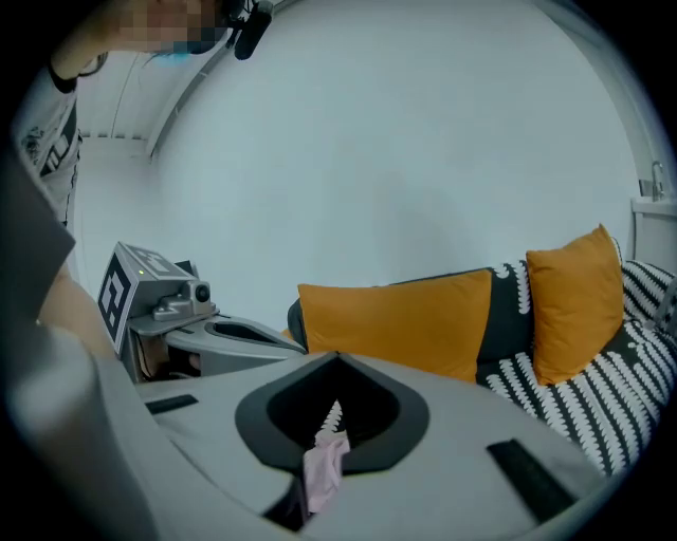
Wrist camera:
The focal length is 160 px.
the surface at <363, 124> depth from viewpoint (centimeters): 47
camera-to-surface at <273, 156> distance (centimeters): 64
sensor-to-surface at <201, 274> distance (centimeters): 106
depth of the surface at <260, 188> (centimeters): 70
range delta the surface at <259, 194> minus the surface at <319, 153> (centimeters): 15
